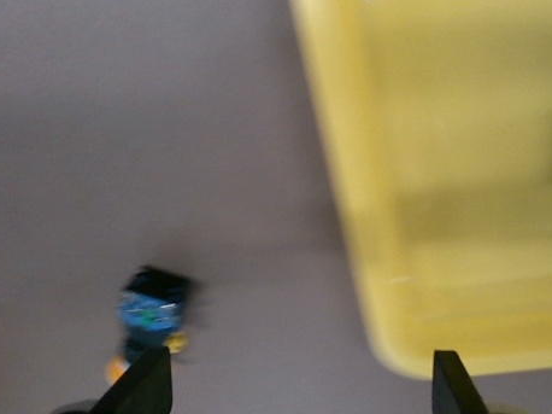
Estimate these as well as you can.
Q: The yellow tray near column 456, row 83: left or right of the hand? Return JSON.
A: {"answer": "right"}
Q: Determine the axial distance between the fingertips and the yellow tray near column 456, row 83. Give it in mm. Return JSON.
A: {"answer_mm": 87}
